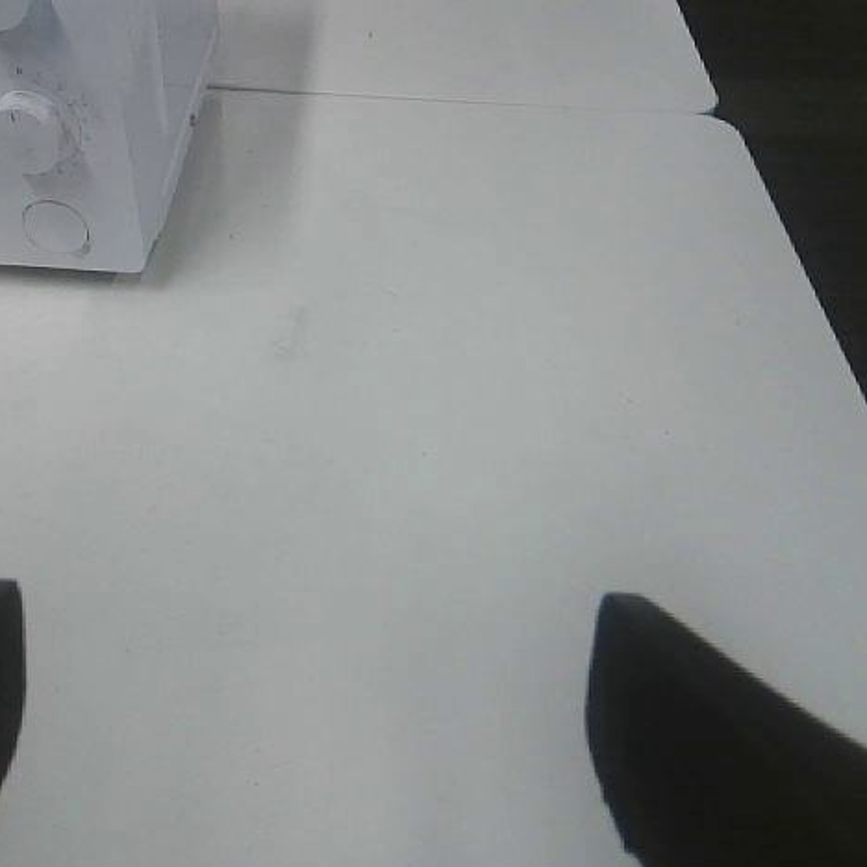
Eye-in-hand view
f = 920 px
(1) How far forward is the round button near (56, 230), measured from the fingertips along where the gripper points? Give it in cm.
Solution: 41.2 centimeters
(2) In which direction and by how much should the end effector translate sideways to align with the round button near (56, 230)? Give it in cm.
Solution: left: 13.5 centimeters
